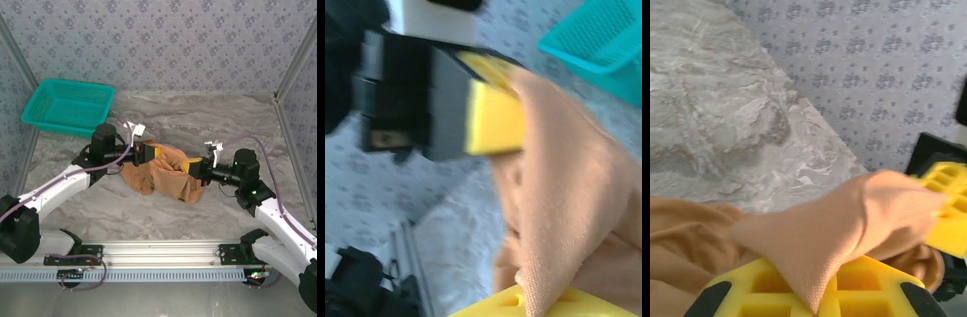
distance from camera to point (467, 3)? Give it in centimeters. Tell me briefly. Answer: Relative to the camera, point (467, 3) sits at a depth of 19.8 centimetres.
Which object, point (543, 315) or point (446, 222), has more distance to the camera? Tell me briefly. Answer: Looking at point (543, 315) and point (446, 222), the one further back is point (446, 222).
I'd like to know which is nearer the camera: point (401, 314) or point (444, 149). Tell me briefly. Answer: Of the two, point (401, 314) and point (444, 149), the one nearest the camera is point (444, 149).
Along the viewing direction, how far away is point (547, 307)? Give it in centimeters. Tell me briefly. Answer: The estimated depth of point (547, 307) from the camera is 7.1 centimetres.
